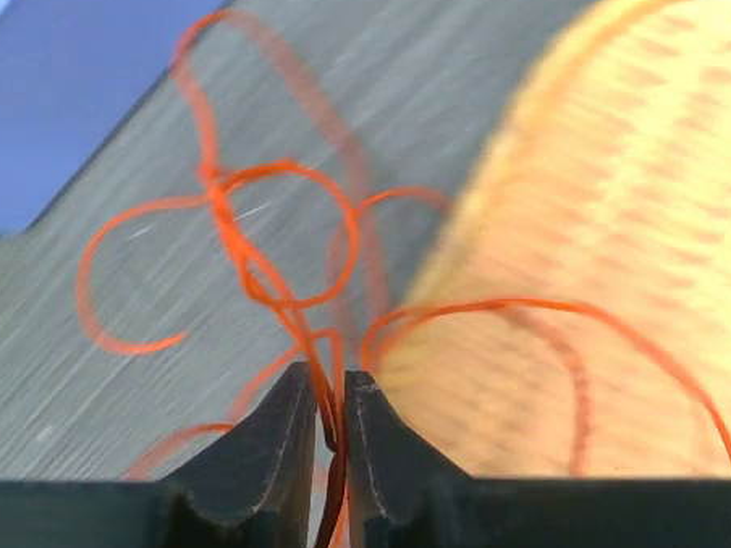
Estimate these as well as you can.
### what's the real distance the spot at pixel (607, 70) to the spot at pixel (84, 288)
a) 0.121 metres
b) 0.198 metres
b

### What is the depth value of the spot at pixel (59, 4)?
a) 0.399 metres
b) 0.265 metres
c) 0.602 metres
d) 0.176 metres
d

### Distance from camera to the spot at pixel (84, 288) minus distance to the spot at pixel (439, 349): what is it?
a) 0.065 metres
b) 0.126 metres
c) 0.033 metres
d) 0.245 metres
a

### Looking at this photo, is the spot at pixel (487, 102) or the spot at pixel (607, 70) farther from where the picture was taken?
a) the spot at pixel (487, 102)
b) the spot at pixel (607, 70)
a

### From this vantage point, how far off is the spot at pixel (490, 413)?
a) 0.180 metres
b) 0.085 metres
a

